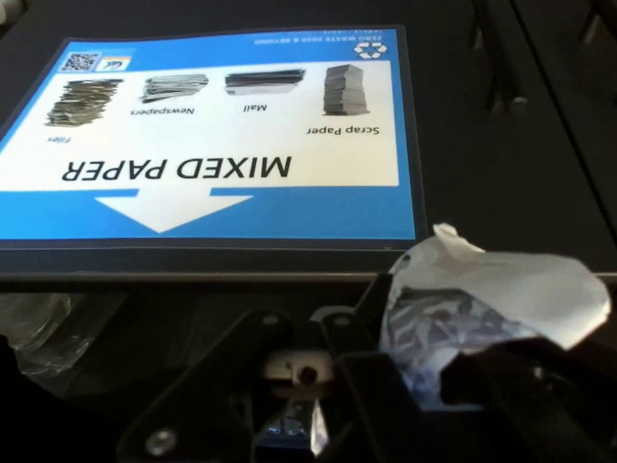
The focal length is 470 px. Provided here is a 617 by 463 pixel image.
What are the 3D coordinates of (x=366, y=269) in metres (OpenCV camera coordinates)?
(0.029, 0.019, 0.234)

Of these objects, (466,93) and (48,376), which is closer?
(466,93)

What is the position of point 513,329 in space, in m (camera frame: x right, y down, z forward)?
(0.051, 0.025, 0.118)

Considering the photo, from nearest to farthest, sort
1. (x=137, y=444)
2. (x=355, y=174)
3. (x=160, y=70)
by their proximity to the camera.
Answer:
(x=137, y=444) < (x=355, y=174) < (x=160, y=70)

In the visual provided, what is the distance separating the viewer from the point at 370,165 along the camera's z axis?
0.279 meters

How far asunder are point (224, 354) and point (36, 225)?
21.3 centimetres

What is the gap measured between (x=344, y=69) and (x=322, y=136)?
0.076 metres

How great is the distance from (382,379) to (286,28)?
358mm

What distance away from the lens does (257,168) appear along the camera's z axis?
285 mm

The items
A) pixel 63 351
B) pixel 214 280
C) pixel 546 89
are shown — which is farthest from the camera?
pixel 63 351

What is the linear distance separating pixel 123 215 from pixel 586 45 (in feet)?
1.102

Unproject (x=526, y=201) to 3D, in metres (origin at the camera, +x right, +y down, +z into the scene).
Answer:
(0.117, -0.016, 0.254)

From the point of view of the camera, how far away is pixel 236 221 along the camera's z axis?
0.852ft

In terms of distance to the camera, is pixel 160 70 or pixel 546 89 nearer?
pixel 546 89

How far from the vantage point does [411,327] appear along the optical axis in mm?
124

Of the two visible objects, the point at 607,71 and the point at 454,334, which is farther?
the point at 607,71

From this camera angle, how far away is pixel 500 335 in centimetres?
11.7

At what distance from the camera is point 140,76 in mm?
361

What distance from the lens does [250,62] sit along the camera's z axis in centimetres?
36.1

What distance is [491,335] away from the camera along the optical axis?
117 mm

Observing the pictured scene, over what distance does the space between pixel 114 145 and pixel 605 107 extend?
0.314 metres

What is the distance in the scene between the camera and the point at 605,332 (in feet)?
0.729

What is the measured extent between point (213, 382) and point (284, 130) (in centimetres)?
22.8
